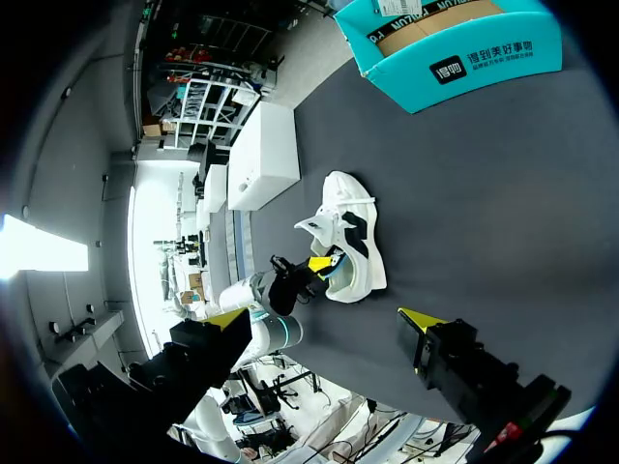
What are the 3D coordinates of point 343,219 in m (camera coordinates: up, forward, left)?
(0.035, 0.396, -0.038)

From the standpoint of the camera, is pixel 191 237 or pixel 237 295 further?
pixel 191 237

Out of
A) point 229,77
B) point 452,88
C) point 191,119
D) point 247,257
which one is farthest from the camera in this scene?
point 191,119

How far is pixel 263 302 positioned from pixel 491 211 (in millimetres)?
448

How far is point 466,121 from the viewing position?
248 millimetres

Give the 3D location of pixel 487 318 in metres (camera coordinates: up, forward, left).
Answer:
(-0.135, 0.237, -0.274)

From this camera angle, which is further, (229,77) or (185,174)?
(185,174)

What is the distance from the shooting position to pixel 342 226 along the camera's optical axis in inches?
15.31

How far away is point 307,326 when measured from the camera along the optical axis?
0.64 meters

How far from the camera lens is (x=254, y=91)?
252.3 centimetres

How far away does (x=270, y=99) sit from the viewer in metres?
2.64

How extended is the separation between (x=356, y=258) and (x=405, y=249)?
99mm

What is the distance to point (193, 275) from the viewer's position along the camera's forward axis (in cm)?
372.7

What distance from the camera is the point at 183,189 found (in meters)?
3.76

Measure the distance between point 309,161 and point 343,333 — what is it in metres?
0.51

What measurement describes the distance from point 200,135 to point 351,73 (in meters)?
5.00

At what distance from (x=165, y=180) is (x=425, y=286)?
519.2 centimetres

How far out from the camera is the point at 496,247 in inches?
9.22

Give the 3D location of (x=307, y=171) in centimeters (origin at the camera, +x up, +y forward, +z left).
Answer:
(20.5, 60.3, 5.3)

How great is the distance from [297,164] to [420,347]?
638 mm

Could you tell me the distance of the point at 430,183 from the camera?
321 mm

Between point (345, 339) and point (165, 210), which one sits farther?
point (165, 210)

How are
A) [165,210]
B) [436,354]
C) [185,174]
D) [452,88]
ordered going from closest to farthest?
[436,354] → [452,88] → [165,210] → [185,174]
